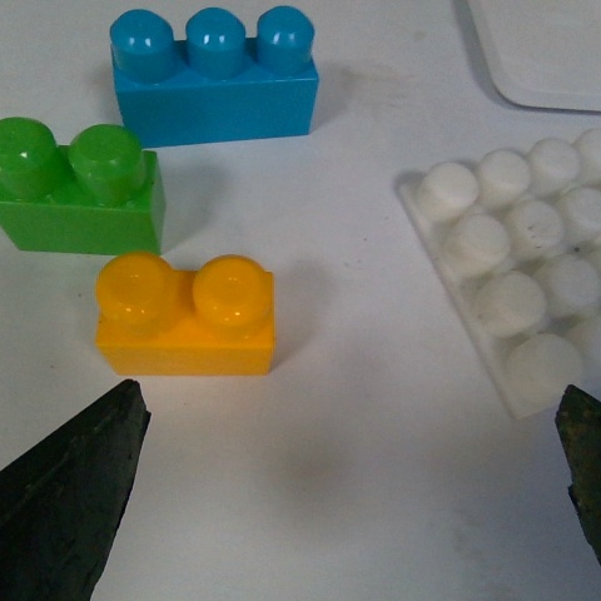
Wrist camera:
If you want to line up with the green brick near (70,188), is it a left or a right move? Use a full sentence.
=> To reach the green brick near (70,188), the hand has to go left.
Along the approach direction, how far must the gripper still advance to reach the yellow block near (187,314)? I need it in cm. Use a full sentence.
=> Looking down the gripper's axis, the fingertips are behind the yellow block near (187,314) by 7.2 centimeters.
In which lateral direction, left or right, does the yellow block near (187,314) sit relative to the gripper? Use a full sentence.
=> Relative to my fingers, the yellow block near (187,314) is on my left.
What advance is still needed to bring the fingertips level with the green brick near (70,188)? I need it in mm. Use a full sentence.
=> The forward offset of the green brick near (70,188) from the gripper's fingertips along the tool axis is 113 millimeters.
